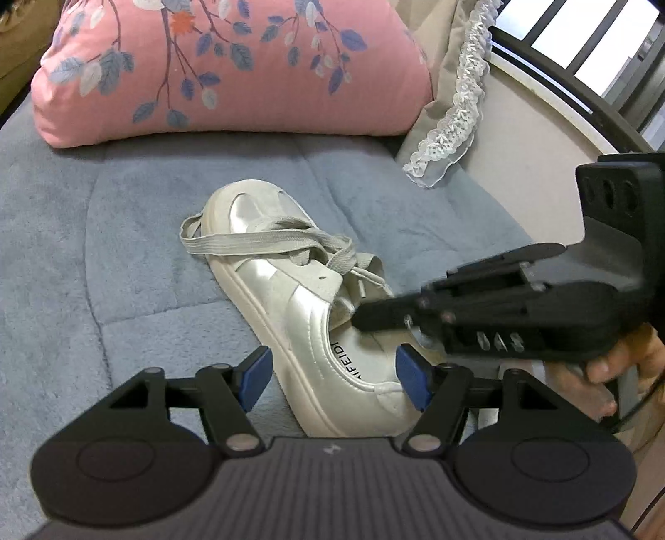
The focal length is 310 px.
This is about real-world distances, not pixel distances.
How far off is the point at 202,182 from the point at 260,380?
259mm

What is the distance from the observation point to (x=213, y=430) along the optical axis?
0.203ft

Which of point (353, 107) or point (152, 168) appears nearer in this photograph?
point (152, 168)

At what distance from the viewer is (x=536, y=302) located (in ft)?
0.374

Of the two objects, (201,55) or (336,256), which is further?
(201,55)

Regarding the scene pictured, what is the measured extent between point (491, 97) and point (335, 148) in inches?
15.11

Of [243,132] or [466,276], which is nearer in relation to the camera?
[466,276]

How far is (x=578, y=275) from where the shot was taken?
125 millimetres

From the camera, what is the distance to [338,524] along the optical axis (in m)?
0.037

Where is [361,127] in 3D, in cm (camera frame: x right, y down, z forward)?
(5.1, -27.0, 49.4)

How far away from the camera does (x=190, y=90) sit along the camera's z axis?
0.255 m

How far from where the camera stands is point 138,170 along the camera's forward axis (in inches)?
10.41

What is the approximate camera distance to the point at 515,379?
0.085 m

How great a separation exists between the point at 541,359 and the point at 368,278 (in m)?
0.122

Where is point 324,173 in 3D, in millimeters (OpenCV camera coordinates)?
(-12, -156, 428)

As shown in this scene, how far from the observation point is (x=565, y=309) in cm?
10.2

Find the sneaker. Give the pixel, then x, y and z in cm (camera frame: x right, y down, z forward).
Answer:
(291, 299), at (-2.4, 1.1, 18.2)

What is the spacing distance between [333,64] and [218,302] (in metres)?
0.329
